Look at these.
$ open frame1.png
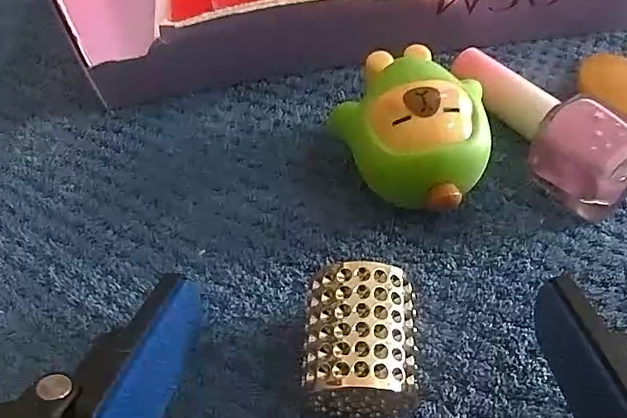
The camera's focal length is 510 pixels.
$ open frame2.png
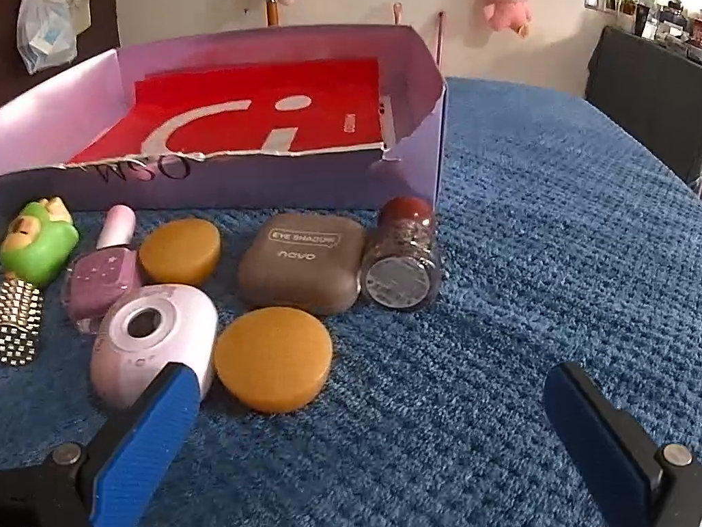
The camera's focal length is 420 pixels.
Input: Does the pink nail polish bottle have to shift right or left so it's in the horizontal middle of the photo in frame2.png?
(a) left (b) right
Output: b
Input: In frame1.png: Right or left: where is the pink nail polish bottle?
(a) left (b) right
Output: b
